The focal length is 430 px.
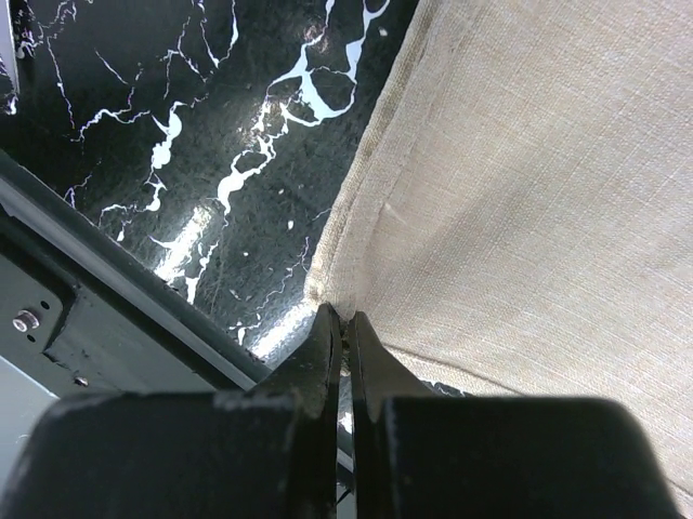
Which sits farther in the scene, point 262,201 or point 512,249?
point 262,201

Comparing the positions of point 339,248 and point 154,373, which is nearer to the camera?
point 339,248

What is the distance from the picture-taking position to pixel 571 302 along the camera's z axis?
165 mm

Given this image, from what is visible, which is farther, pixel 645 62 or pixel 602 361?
pixel 602 361

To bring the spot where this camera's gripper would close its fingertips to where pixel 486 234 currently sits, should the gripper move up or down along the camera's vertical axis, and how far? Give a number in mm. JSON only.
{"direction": "up", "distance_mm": 31}

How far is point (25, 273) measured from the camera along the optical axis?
23.8 cm

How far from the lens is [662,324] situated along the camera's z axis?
0.160 metres

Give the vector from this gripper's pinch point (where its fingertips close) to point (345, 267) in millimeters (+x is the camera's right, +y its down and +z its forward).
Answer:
(0, -18, 30)

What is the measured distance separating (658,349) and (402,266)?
106mm

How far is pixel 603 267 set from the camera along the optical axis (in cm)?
15.6

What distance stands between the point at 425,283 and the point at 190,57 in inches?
5.01

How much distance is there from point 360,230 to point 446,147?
0.151 feet

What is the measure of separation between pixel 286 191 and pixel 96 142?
9.3 centimetres

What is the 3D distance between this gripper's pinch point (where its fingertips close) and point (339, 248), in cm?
3.7

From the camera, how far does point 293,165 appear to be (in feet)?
0.560

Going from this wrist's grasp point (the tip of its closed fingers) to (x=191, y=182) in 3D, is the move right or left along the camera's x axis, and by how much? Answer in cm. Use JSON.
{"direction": "left", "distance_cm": 6.9}

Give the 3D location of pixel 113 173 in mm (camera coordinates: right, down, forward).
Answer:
(-112, -43, 197)

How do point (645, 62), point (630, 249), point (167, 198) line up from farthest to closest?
1. point (167, 198)
2. point (630, 249)
3. point (645, 62)

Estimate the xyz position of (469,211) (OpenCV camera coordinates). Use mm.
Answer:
(44, -20, 157)

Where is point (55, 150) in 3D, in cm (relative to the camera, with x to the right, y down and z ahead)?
(-14.1, -5.4, 20.0)

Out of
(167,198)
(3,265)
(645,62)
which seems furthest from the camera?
(3,265)

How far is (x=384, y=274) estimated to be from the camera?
177mm

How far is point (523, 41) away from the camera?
0.129m

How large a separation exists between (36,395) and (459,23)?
36.9 cm

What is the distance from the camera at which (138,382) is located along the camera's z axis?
0.272 metres

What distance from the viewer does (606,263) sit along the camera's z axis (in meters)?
0.155

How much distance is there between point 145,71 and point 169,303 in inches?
4.69
